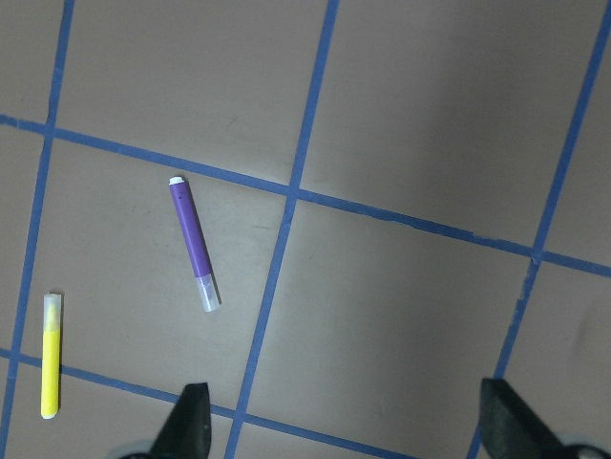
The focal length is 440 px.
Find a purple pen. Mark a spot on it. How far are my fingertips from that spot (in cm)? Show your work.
Where the fingertips would meet: pixel (342, 390), depth ≈ 16.0 cm
Purple pen: pixel (179, 186), depth ≈ 41.8 cm
Forward = object depth - fingertip depth = 41.8 - 16.0 = 25.8 cm
Right of the fingertips ≈ -13.4 cm
Down from the fingertips ≈ -9.9 cm
Distance = sqrt(forward^2 + right^2 + down^2) = sqrt(25.8^2 + (-13.4)^2 + (-9.9)^2) = 30.7 cm
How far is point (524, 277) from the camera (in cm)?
42.9
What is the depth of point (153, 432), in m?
0.469
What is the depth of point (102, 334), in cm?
45.6
